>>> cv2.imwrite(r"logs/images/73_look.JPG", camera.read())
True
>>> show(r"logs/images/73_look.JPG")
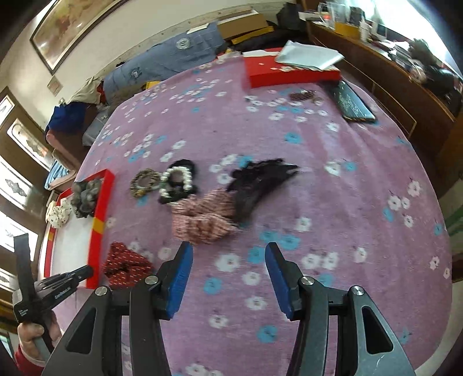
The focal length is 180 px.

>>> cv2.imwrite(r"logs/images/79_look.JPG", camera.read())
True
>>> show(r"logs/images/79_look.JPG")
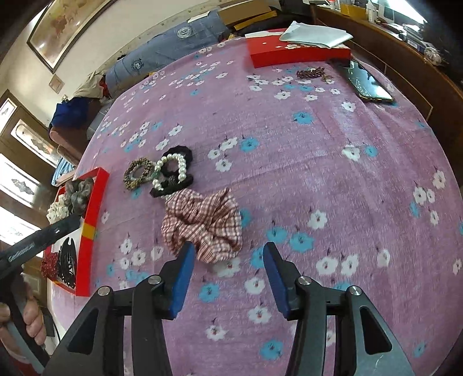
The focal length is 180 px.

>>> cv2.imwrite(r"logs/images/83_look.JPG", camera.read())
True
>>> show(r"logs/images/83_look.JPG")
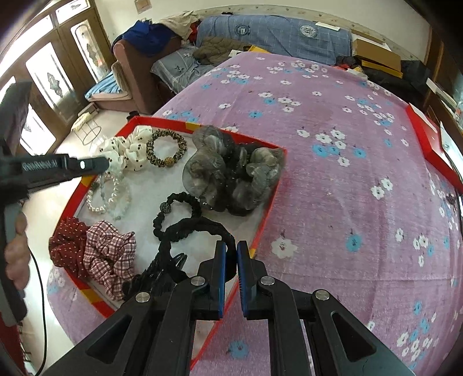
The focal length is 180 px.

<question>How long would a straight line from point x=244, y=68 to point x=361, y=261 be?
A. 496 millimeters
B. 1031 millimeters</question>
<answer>A</answer>
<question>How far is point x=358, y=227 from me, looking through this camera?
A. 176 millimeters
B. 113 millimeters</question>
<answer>A</answer>
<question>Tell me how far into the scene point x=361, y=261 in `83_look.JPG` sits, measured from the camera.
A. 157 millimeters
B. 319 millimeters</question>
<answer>A</answer>
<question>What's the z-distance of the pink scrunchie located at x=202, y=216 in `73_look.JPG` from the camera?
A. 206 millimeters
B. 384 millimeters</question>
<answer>A</answer>
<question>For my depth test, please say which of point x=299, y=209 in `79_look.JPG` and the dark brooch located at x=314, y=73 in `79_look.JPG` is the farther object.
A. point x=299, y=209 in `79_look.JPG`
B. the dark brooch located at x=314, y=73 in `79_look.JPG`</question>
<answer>B</answer>
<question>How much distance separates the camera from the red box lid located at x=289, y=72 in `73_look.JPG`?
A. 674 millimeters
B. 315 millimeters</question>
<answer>B</answer>
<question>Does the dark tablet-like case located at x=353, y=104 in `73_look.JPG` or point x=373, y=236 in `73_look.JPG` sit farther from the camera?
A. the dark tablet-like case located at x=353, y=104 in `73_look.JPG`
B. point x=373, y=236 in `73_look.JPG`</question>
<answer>A</answer>
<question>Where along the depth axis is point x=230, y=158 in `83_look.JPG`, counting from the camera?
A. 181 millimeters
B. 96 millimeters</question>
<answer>A</answer>
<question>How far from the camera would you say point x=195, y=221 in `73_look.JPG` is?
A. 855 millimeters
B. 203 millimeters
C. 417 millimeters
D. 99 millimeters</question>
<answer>B</answer>
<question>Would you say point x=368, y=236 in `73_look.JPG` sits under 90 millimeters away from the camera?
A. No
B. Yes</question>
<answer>A</answer>
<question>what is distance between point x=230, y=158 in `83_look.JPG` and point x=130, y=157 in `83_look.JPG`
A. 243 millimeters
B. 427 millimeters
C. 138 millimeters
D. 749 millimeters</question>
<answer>C</answer>
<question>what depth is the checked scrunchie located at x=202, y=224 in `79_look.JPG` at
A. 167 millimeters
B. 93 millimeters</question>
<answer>A</answer>
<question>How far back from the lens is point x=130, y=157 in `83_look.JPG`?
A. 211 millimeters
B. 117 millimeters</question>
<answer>A</answer>
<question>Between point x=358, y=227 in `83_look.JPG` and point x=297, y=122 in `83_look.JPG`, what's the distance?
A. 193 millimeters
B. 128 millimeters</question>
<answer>A</answer>
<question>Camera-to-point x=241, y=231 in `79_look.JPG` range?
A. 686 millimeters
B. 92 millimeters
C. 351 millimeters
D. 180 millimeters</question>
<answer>D</answer>
